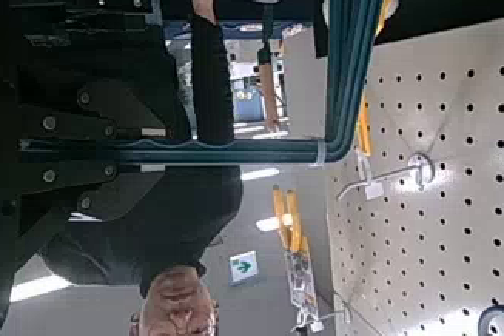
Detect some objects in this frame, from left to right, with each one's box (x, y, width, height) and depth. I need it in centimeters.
1. green exit sign: [230, 251, 29, 34]; 328.5 cm
2. metal pegboard hook: [336, 153, 99, 47]; 34.4 cm

